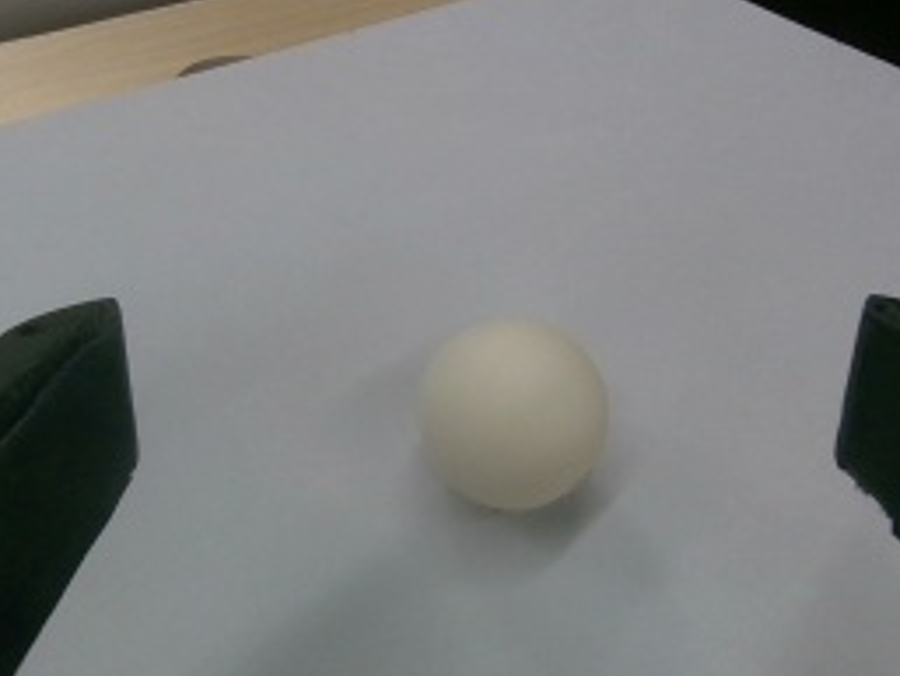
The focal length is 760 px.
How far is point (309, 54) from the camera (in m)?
0.303
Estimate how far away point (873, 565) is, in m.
0.163
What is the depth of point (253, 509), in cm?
16.1
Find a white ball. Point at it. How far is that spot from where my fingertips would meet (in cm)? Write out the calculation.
Where the fingertips would meet: at (471, 331), depth ≈ 11.4 cm
White ball: at (513, 383), depth ≈ 14.5 cm
Forward = object depth - fingertip depth = 14.5 - 11.4 = 3.1 cm
Right of the fingertips ≈ 1.1 cm
Down from the fingertips ≈ 1.2 cm
Distance = sqrt(forward^2 + right^2 + down^2) = sqrt(3.1^2 + 1.1^2 + 1.2^2) = 3.5 cm
